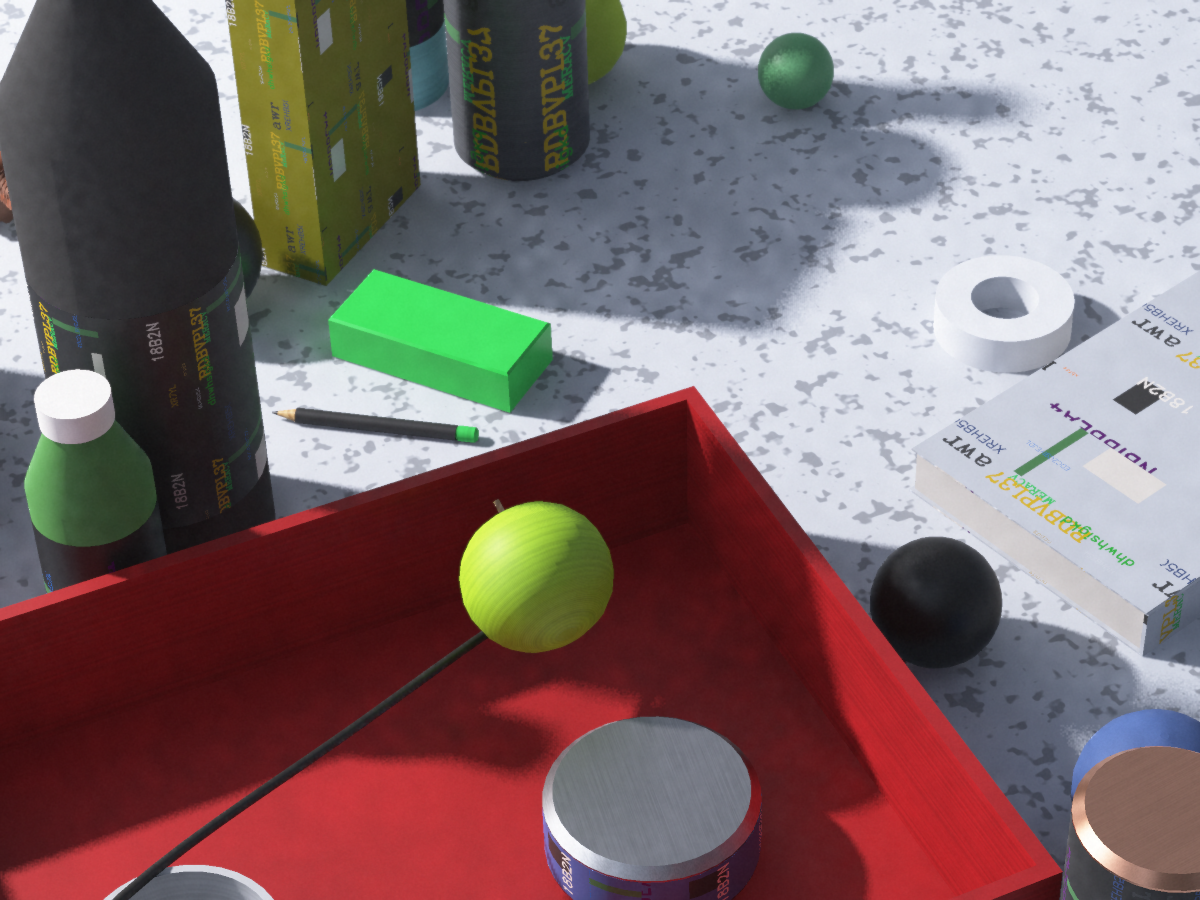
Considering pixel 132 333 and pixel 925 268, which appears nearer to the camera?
pixel 132 333

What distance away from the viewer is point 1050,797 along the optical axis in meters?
1.177

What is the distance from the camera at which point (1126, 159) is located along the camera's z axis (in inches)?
58.93

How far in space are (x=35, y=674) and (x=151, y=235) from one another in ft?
0.610

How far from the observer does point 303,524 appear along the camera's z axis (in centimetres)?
119.9

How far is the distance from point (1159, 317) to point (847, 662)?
291mm

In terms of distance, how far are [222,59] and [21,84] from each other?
46.4cm

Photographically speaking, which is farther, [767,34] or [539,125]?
[767,34]

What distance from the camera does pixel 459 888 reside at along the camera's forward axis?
1146mm

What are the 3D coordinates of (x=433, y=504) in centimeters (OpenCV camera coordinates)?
(-6.9, 2.3, 122.4)

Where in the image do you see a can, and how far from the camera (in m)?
[652,813], 1.126 m

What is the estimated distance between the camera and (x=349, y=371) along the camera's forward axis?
1387 millimetres

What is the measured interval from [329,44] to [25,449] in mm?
234

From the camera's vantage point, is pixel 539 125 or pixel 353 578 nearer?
pixel 353 578

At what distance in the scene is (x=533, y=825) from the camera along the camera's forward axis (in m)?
1.169

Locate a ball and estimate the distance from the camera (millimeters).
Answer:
[936,602], 1195 millimeters

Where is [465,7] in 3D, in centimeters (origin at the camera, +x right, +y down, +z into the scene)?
(-6.5, -21.5, 143.0)

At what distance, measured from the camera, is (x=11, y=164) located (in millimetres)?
1144

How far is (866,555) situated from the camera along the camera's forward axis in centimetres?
128.4
